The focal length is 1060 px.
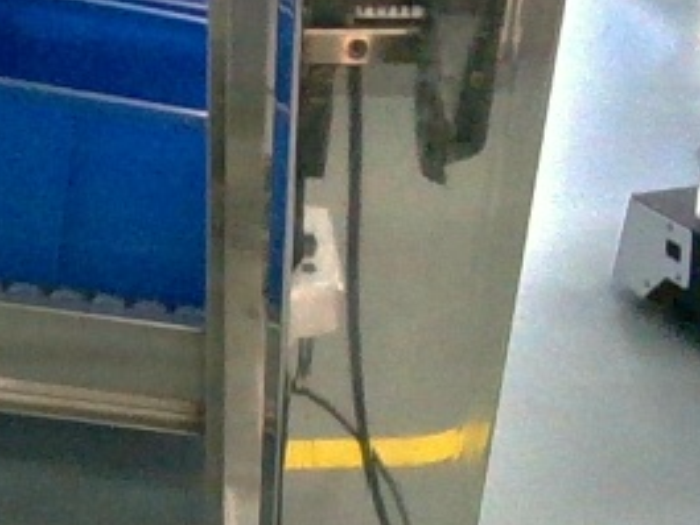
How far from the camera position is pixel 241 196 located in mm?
706

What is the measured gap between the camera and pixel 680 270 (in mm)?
1529

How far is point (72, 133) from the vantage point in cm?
82.4

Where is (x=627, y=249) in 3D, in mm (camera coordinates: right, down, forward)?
(397, -14, 1629)

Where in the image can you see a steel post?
[246,397]

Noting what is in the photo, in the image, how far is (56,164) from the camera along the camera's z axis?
2.735 feet

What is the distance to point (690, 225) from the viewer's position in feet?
4.942

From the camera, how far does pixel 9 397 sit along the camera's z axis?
860 millimetres

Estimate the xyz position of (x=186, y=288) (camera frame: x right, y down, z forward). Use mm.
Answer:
(-141, 23, 900)

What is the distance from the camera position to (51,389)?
86.2cm

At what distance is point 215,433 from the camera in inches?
30.56
